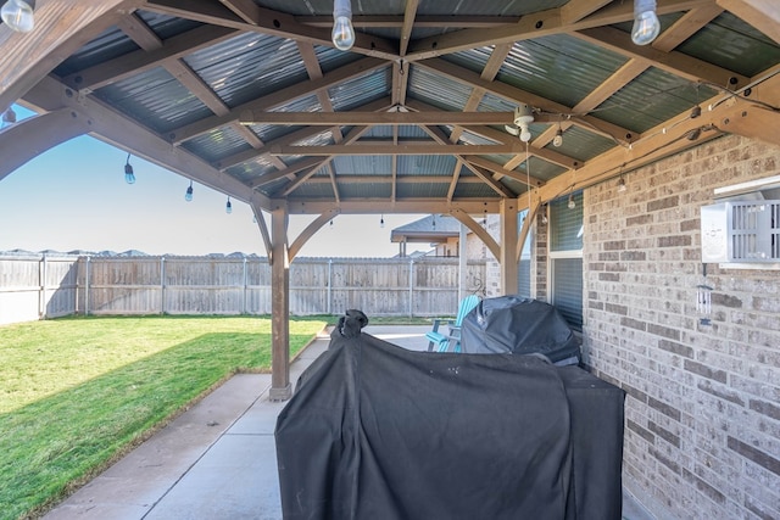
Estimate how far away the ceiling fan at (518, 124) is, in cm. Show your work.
Edges: (530, 106), (511, 135)
Real size ≈ 23.4 cm
Apparent size = √((530 - 511)² + (135 - 106)²) = 35 px
Focal length ≈ 390 px
Depth = focal length × real size / apparent size = 390 × 23.4 / 35 = 260.7 cm
